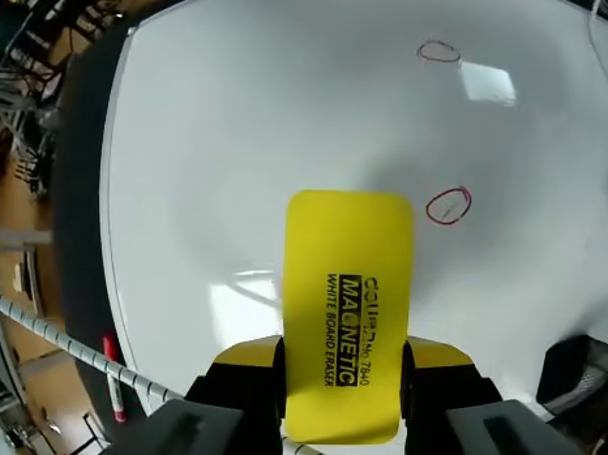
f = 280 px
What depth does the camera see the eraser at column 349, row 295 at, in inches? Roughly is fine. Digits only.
4
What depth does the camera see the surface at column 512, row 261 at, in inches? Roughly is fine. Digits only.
7
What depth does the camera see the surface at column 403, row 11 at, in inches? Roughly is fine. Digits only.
8
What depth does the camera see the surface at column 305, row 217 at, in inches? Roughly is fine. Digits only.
4
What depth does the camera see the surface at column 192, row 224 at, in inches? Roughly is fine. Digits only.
9
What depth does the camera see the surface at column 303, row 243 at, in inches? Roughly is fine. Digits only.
4
